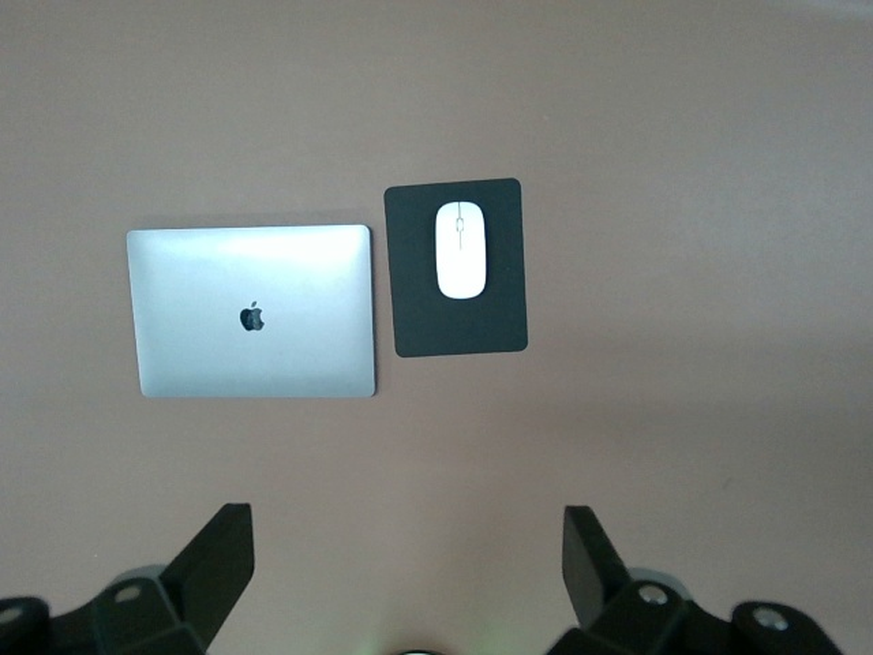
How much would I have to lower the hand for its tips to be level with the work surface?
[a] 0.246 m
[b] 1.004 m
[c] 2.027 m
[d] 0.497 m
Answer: d
